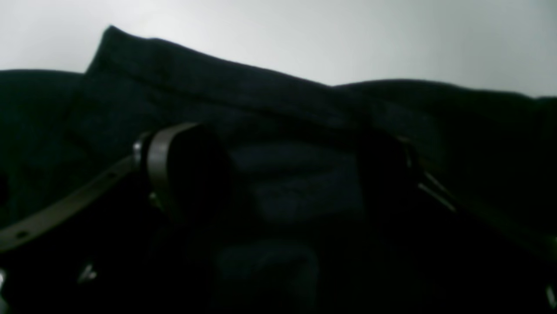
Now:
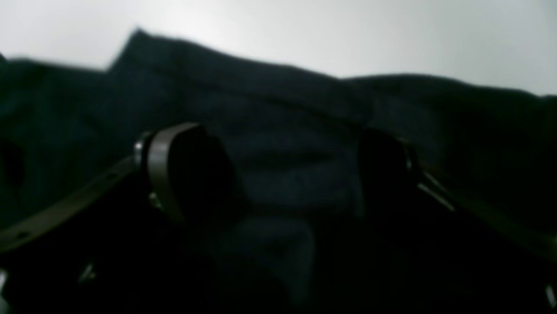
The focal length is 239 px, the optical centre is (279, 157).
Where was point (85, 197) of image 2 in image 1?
on the gripper
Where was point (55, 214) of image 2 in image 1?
on the gripper
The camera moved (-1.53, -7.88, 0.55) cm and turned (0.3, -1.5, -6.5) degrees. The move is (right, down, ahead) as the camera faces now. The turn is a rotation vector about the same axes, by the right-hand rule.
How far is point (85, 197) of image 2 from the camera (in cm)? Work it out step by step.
In image 1: it moves with the camera, so can't triangulate
Estimated depth ≈ 5.8 cm
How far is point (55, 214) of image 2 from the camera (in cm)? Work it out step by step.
In image 1: it moves with the camera, so can't triangulate
Estimated depth ≈ 5.2 cm
